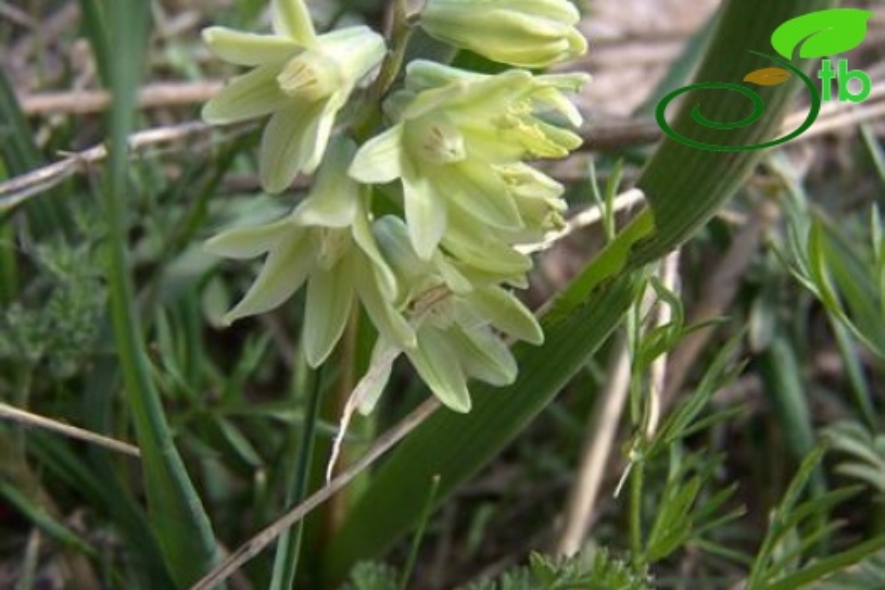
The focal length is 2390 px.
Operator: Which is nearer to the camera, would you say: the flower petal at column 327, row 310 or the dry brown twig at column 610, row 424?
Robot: The flower petal is nearer.
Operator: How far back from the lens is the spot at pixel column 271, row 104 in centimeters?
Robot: Close to 28.0 cm.
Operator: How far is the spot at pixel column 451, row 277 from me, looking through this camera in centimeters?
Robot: I'd estimate 27.7 cm.
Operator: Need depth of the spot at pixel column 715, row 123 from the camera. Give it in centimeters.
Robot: 28.8 cm.
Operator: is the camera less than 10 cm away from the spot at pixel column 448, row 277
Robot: nope
